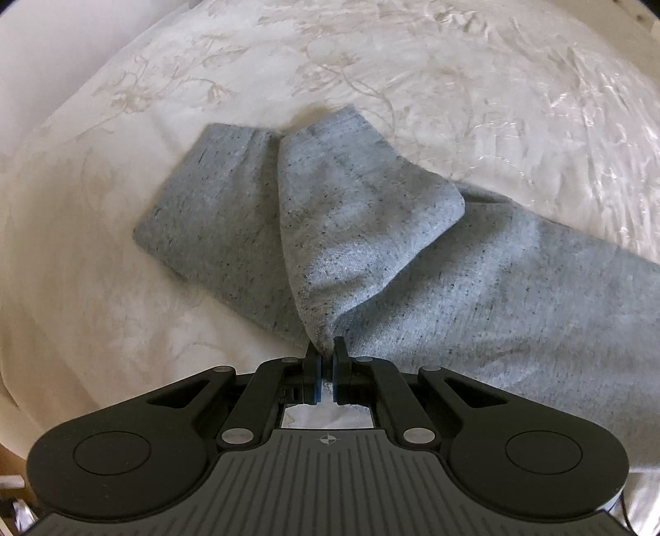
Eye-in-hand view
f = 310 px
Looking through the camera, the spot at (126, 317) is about 20.5 centimeters away.
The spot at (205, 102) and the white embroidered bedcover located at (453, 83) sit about 27.0 centimeters from each other.
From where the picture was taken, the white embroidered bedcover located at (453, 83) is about 26.6 centimeters away.
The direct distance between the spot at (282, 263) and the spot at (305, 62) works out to 24.9 centimeters.
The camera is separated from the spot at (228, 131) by 25.1 centimeters.
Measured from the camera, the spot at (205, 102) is 26.8 centimeters away.
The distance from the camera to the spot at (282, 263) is 20.5 centimeters.
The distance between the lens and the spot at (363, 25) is 31.4 centimeters.
